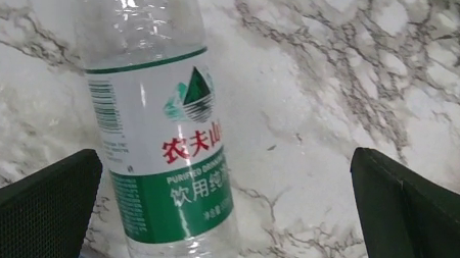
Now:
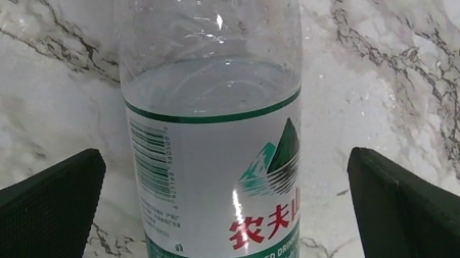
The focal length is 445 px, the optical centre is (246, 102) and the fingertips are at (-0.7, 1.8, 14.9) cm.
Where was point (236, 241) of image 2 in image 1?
[168, 157]
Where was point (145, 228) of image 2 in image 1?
[108, 167]
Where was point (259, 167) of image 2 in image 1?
[176, 100]
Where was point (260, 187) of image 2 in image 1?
[179, 115]
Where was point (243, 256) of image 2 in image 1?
[176, 169]
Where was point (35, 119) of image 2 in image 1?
[25, 104]
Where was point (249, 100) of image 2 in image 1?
[162, 53]
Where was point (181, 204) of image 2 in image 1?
[126, 133]
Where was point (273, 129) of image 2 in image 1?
[182, 72]
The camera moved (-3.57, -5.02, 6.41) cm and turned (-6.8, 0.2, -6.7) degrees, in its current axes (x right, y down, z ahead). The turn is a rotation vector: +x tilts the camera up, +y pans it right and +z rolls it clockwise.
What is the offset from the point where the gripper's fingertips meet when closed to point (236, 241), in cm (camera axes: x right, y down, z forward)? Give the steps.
In image 1: (168, 157)
Lens distortion: small
Corrected for the turn = (168, 157) rotated by (6.8, -0.2, 6.7) degrees = (164, 95)
Parallax in y = 95 − 241 = -146 px
Pixels from centre = 95 − 102 = -7 px
Depth = (focal length × move down − pixels from centre × move ahead) ÷ parallax = (445 × (-5.02) − (-7) × 6.41) ÷ (-146) = (-2233.9 − (-44.87)) ÷ (-146) = -2189.03 ÷ (-146) = 15.0 cm
Right of the camera = (x − centre x) × depth ÷ focal length = (236 − 246) × 15.0 ÷ 445 = -0.3 cm
Down from the camera = (y − centre y) × depth ÷ focal length = (241 − 102) × 15.0 ÷ 445 = 4.7 cm
From the fingertips = (right, down, depth) − fingertips = (-0.3, 4.7, 15.0) − (-0.7, 1.8, 14.9) = (0.4, 2.9, 0.1) cm
Between the fingers? no
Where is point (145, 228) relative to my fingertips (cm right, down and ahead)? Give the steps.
In image 1: (108, 167)
Lens distortion: small
Corrected for the turn = (108, 167) rotated by (6.8, -0.2, 6.7) degrees = (104, 97)
Parallax in y = 97 − 228 = -131 px
Pixels from centre = 97 − 102 = -5 px
Depth = (focal length × move down − pixels from centre × move ahead) ÷ parallax = (445 × (-5.02) − (-5) × 6.41) ÷ (-131) = (-2233.9 − (-32.05)) ÷ (-131) = -2201.85 ÷ (-131) = 16.8 cm
Right of the camera = (x − centre x) × depth ÷ focal length = (145 − 246) × 16.8 ÷ 445 = -3.8 cm
Down from the camera = (y − centre y) × depth ÷ focal length = (228 − 102) × 16.8 ÷ 445 = 4.8 cm
From the fingertips = (right, down, depth) − fingertips = (-3.8, 4.8, 16.8) − (-0.7, 1.8, 14.9) = (-3.1, 3.0, 1.9) cm
Between the fingers? no
